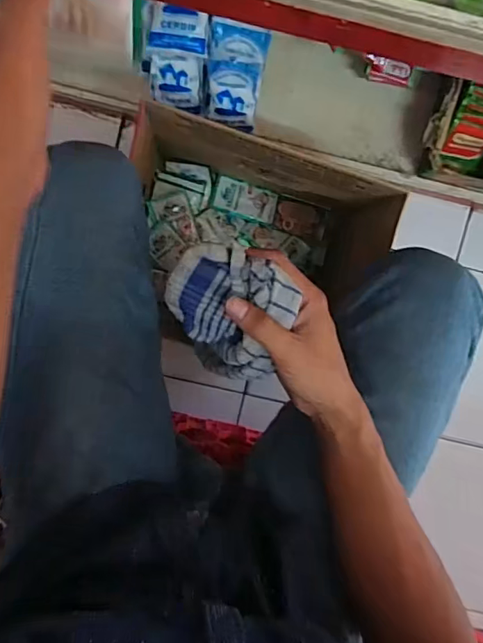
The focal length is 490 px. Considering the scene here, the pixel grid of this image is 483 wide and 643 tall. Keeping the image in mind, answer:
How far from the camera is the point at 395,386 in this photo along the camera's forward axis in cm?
47.0

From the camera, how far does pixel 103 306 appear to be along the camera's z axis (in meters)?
0.432

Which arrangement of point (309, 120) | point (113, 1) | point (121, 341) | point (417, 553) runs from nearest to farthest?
point (113, 1), point (417, 553), point (121, 341), point (309, 120)

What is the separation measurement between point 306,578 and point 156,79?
2.043 feet

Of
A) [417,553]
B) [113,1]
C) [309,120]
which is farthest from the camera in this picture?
[309,120]

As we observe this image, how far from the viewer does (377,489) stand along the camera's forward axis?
0.408m

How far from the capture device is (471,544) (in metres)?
1.010

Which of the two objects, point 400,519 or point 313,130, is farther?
point 313,130

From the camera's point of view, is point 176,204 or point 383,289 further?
point 176,204

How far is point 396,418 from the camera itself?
0.466m

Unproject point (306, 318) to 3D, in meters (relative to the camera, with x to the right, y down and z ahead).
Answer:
(0.050, -0.004, 0.397)

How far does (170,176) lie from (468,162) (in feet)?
1.466

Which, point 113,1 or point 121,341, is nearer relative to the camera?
point 113,1

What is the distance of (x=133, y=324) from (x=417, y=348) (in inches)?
10.34

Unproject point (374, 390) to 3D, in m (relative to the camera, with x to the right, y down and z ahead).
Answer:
(0.125, 0.064, 0.480)

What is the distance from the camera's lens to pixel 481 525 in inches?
39.41

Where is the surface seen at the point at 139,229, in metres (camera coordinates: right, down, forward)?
(-0.100, -0.090, 0.469)

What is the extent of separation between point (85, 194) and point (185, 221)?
1.143 feet

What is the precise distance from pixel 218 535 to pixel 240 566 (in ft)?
0.093

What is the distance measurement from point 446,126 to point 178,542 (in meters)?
0.609

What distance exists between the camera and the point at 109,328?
0.436 metres

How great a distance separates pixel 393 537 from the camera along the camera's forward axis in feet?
1.312

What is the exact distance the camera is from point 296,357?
0.388 m
